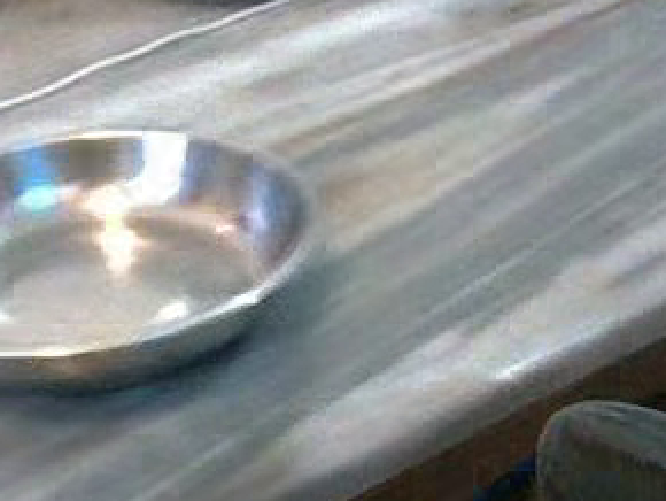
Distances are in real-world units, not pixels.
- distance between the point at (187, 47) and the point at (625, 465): 52.2 cm.
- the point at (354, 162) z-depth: 41.8 cm.
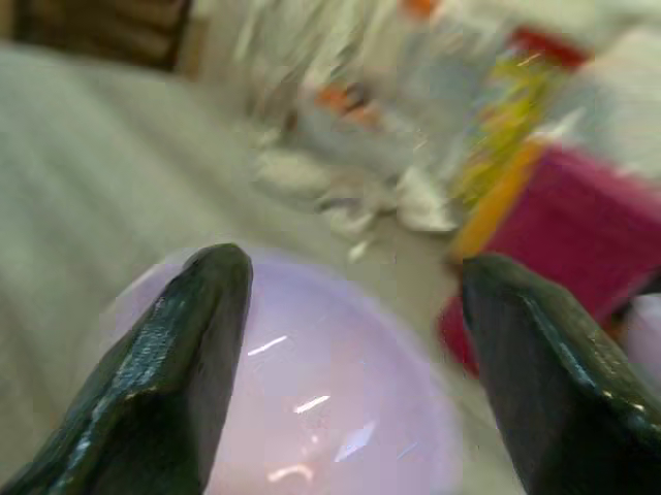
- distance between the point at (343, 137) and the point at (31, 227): 35.6 cm.
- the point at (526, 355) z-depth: 7.0 cm.
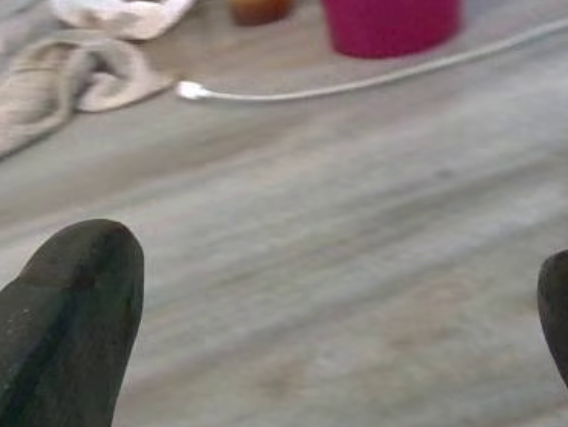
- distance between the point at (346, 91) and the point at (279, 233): 12.2 cm.
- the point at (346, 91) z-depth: 33.4 cm.
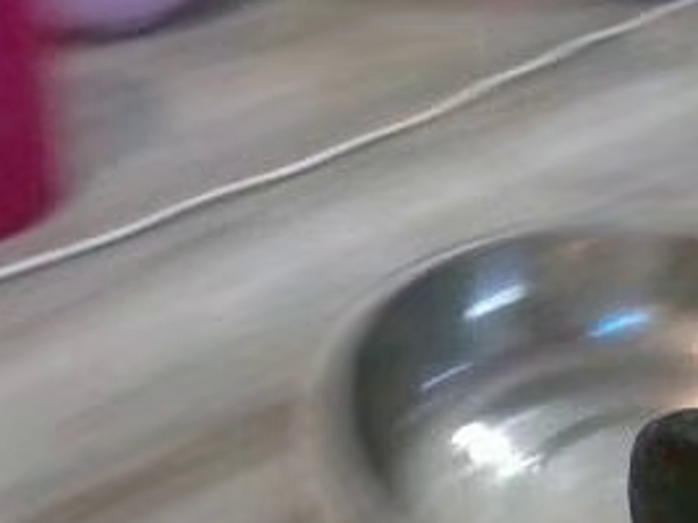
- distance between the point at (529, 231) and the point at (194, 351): 9.2 cm.
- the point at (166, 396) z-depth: 26.4 cm.
